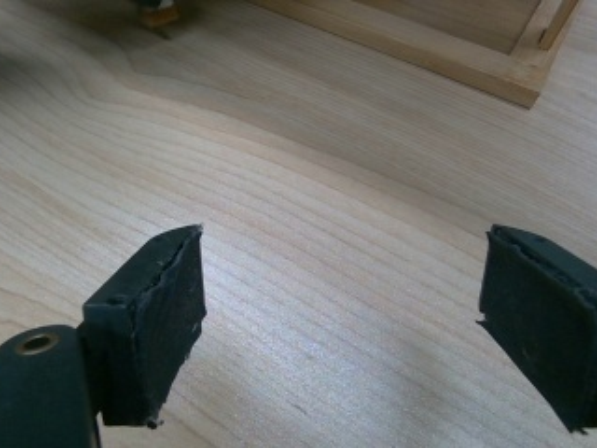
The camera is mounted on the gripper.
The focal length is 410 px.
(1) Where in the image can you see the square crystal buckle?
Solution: The camera can't see the square crystal buckle from here.
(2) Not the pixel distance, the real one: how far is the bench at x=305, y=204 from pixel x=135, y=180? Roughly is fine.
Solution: It comes to 7 cm.
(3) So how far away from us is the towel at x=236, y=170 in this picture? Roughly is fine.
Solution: I can't see the towel here.
